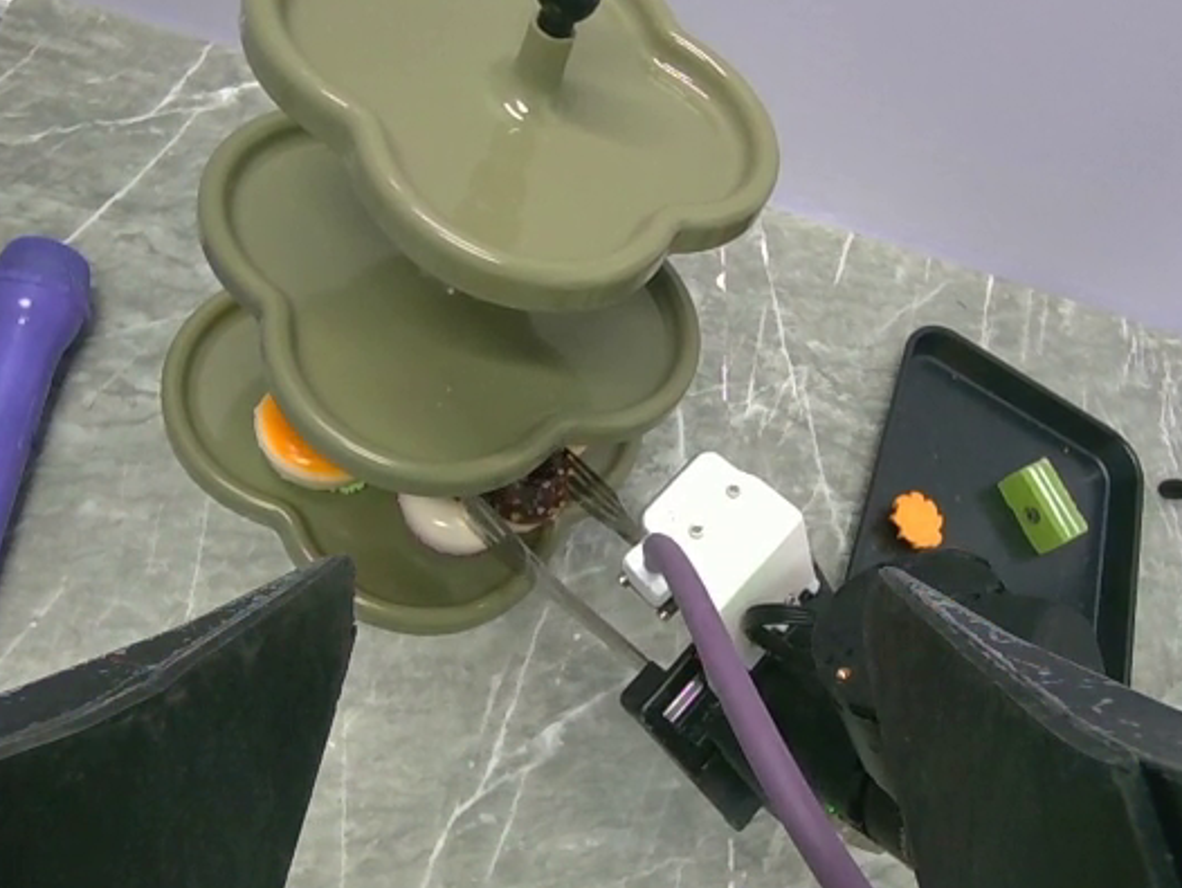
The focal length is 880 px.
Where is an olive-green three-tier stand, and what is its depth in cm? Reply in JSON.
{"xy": [437, 237], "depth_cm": 27.8}
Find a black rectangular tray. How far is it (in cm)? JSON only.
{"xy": [967, 421], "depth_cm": 71.8}
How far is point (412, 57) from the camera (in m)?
0.318
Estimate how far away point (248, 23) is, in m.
0.286
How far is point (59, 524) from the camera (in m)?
0.450
